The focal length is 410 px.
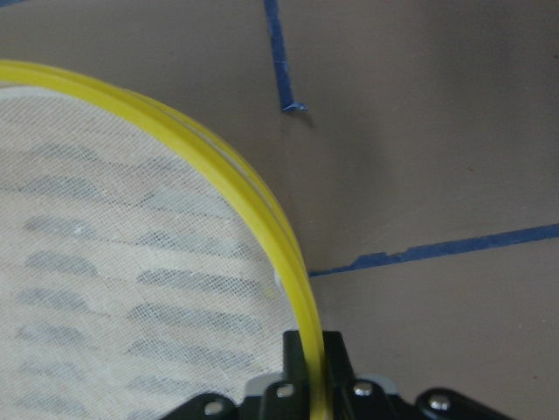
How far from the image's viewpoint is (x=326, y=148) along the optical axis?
0.302 meters

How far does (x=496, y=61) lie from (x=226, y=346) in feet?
0.897

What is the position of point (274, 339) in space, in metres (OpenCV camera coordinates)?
(-0.003, 0.056, 0.175)

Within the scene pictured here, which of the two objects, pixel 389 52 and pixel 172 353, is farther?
pixel 389 52

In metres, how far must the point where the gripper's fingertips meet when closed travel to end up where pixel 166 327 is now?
0.067

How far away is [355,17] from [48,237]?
0.813 ft

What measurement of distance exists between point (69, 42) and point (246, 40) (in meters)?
0.132

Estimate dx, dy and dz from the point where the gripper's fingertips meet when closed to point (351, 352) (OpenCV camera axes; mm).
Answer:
(42, 51, 150)

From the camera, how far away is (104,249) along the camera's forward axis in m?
0.179

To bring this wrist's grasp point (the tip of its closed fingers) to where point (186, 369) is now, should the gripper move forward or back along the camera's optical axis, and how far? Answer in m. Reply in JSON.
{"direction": "forward", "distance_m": 0.022}

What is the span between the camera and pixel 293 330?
15.9 cm

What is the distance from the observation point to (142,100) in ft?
0.432

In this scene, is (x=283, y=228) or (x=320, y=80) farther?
(x=320, y=80)

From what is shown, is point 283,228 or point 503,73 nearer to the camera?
point 283,228

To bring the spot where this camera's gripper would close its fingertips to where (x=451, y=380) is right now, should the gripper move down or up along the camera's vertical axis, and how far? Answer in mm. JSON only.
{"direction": "down", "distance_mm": 72}

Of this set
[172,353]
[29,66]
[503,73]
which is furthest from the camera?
[503,73]

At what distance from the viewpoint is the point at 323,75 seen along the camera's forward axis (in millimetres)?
299

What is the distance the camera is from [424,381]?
31.0cm

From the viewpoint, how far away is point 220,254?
0.174 metres

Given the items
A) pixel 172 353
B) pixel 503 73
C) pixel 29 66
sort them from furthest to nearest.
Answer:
pixel 503 73 → pixel 172 353 → pixel 29 66

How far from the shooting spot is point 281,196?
0.997 feet

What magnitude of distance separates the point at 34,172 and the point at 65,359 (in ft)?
0.281

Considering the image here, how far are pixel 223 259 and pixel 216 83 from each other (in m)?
0.172

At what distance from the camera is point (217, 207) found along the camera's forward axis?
0.167 m

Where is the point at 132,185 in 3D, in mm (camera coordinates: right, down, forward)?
(-62, -10, 169)

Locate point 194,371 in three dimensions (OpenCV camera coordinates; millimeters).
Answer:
(-39, 72, 182)

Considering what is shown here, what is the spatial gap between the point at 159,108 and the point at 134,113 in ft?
0.039
